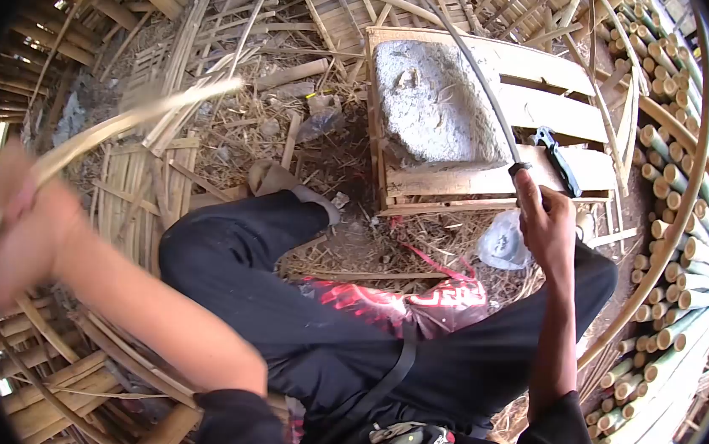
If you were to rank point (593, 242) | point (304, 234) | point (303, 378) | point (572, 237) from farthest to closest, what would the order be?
1. point (593, 242)
2. point (304, 234)
3. point (303, 378)
4. point (572, 237)

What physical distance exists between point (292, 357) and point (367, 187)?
524mm

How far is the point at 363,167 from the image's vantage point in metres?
0.734

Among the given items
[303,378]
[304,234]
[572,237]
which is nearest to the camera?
[572,237]

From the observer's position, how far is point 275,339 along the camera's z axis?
0.298 meters

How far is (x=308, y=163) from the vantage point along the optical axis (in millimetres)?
754

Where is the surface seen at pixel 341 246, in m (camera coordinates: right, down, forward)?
(-0.039, 0.071, 0.749)

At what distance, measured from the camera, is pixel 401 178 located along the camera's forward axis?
395 millimetres

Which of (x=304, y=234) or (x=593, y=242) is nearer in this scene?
(x=304, y=234)

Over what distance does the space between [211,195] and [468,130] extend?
0.699m

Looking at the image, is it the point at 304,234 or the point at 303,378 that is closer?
the point at 303,378

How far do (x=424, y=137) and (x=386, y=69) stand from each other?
11.2cm

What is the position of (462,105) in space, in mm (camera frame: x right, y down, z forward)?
(148, -160, 308)

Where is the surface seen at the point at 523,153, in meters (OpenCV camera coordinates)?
(0.315, -0.128, 0.397)

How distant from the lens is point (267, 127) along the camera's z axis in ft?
2.411

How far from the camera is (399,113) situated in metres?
0.311

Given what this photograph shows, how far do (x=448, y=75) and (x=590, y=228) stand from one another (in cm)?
83.7

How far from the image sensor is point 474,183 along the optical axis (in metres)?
0.397

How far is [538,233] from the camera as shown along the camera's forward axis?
0.797ft

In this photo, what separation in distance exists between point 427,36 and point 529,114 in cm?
25.4

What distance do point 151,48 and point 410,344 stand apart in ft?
4.784

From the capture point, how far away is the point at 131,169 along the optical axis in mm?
655
